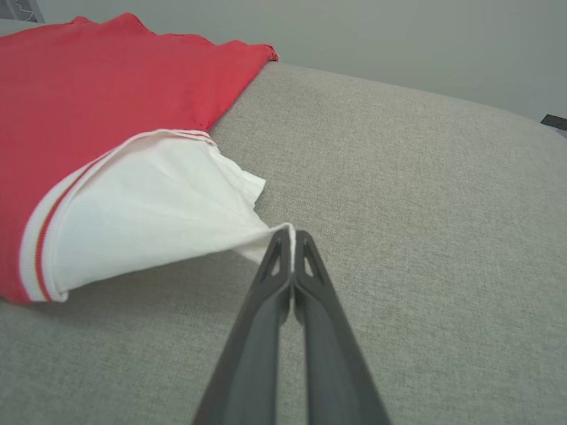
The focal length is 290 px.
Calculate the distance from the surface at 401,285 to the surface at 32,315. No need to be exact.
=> 0.21 m
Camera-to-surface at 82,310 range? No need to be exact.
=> 0.15 m
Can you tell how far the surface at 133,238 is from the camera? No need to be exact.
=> 0.13 m
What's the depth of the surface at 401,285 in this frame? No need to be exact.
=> 0.18 m
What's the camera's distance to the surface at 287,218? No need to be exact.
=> 0.20 m
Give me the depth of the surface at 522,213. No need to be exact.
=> 0.23 m
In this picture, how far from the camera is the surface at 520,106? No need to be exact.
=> 0.52 m
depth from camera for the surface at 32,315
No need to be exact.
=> 0.15 m
